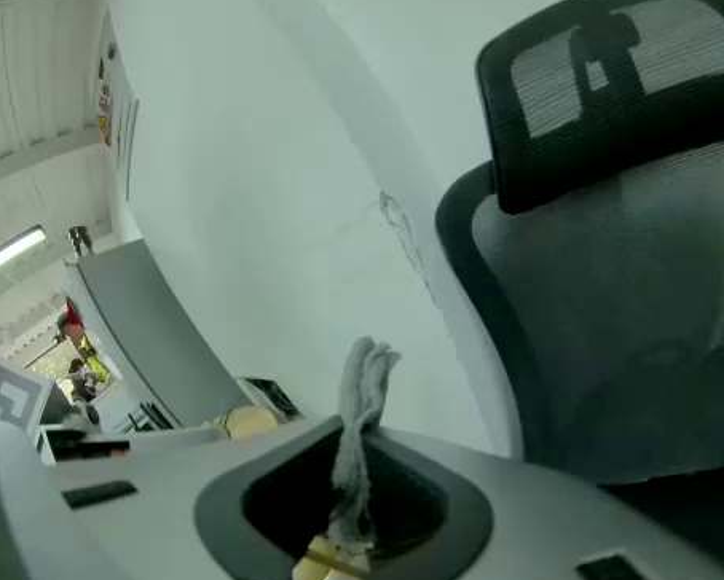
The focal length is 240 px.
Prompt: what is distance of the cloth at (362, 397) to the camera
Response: 0.106m.

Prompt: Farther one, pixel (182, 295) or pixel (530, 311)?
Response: Pixel (182, 295).

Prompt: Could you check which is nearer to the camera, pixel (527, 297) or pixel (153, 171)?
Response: Pixel (527, 297).

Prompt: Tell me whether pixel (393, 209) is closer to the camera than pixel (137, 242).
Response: Yes.

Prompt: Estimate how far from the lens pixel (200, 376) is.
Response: 0.881m.

